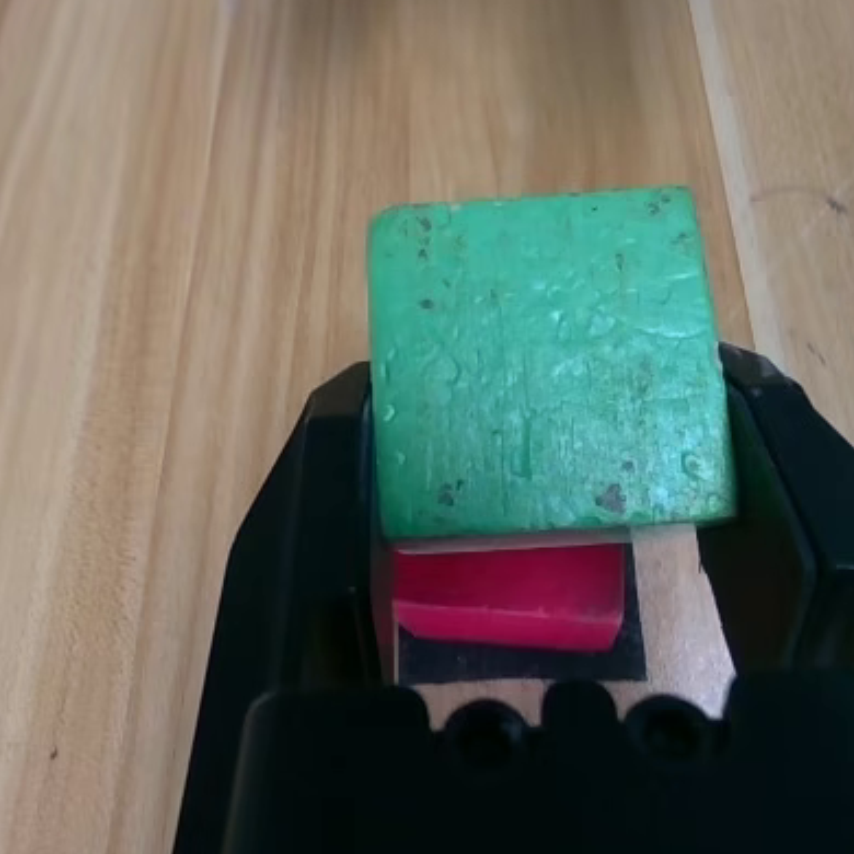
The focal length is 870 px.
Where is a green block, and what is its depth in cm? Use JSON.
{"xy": [550, 397], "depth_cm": 9.8}
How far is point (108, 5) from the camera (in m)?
0.281
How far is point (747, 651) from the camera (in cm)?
9.4
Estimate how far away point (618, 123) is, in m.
0.231
